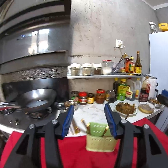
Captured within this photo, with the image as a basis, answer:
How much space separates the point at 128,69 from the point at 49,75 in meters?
0.782

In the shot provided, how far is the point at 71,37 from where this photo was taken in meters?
0.643

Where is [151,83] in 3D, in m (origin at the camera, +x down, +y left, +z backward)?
(-0.017, -0.737, -0.650)

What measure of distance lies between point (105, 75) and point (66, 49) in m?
0.395

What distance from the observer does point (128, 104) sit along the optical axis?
25.71 inches

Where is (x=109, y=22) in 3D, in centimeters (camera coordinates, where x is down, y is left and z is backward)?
(-66.9, -25.7, -64.1)

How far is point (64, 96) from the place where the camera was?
30.34 inches

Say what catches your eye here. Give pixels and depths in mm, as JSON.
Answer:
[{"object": "chopsticks", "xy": [75, 127], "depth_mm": 454}, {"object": "marble counter", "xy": [92, 113], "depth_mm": 606}]

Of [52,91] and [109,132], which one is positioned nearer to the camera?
[109,132]

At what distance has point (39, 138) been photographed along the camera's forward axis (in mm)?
61

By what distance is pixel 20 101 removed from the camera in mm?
490

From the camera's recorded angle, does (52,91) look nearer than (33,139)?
No

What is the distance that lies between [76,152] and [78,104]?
0.497m

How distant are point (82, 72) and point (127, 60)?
0.498 meters

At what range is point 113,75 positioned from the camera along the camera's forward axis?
65.2 centimetres

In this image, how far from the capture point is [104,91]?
745mm

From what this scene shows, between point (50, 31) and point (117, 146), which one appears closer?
point (117, 146)

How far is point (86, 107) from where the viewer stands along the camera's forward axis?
69.5 cm
